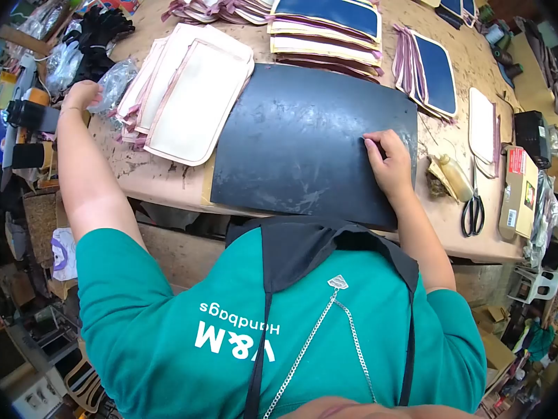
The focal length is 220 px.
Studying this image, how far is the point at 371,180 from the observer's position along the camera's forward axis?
39.3 cm

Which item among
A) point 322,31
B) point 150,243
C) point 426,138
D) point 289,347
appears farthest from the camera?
point 150,243

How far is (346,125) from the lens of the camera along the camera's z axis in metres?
0.373

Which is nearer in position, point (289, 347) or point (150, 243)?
point (289, 347)

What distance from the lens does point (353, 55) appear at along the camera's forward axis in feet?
1.076

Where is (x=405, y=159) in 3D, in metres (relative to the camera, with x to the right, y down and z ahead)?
(0.213, -0.084, 0.311)

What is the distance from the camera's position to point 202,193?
16.14 inches

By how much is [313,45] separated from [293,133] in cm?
19.9

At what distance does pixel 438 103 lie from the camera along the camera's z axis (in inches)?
13.77

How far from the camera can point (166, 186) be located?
41.5cm

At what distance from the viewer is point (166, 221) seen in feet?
3.831

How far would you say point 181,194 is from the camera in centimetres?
41.6

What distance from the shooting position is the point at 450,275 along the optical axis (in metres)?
0.279

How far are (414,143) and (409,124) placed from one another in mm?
43

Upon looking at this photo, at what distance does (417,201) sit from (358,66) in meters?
0.307

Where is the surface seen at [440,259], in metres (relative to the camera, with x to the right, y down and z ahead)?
(0.281, 0.087, 0.288)

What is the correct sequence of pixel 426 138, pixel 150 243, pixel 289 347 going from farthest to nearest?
pixel 150 243 > pixel 426 138 > pixel 289 347

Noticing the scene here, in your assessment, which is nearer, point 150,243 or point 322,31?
point 322,31

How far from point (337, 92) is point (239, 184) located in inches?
10.40

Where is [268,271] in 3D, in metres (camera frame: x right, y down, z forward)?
(-0.011, 0.067, 0.227)

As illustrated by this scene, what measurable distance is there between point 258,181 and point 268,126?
0.106 metres

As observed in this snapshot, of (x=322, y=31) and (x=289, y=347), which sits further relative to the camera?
(x=322, y=31)

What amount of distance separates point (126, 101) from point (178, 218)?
2.945 ft
